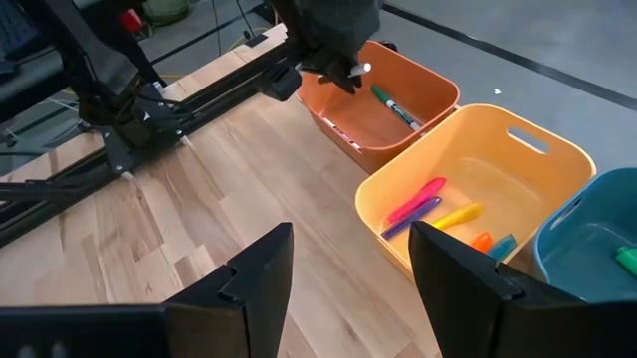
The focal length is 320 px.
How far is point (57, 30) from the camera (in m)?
0.385
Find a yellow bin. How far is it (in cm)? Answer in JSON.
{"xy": [519, 175], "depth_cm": 37.5}
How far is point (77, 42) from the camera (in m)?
0.400
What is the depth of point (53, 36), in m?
0.390
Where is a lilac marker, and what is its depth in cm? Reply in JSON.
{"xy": [432, 202], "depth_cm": 38.0}
